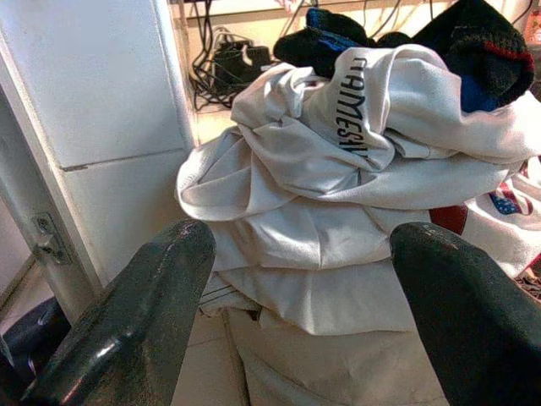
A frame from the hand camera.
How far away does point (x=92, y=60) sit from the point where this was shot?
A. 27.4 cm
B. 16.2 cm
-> A.
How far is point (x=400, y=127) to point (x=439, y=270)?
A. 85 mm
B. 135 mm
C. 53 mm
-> B.
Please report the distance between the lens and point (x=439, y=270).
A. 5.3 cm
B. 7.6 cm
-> B.
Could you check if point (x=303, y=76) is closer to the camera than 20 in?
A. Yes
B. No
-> A.
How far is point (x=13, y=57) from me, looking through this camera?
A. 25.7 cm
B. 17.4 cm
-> A.
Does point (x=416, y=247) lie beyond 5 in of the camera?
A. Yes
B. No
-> B.
